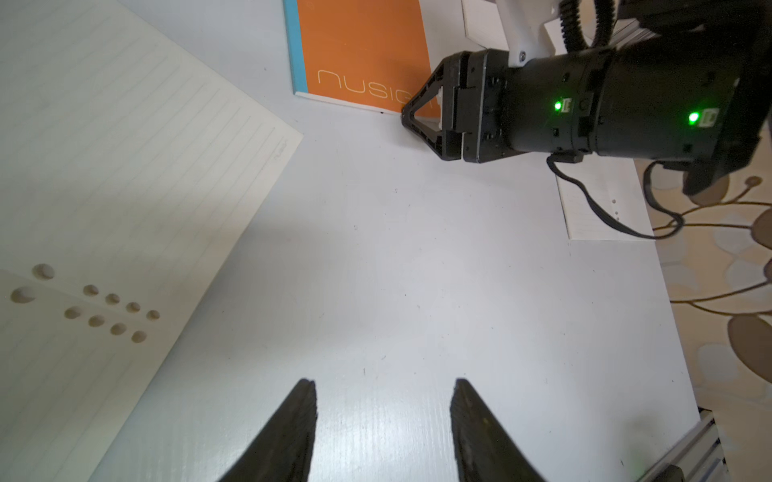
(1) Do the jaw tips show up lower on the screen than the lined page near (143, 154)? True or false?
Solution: True.
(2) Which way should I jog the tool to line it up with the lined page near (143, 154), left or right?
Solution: left
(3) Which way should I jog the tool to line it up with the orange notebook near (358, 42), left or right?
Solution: left
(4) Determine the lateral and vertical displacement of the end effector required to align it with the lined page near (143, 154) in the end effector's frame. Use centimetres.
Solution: Shift 14.2 cm to the left and 5.9 cm up.
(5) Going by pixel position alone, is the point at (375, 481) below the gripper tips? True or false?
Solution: True.
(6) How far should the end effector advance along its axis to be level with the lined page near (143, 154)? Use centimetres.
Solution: About 10.0 cm along the axis.
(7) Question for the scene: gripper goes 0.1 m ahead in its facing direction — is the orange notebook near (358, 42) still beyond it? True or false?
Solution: true
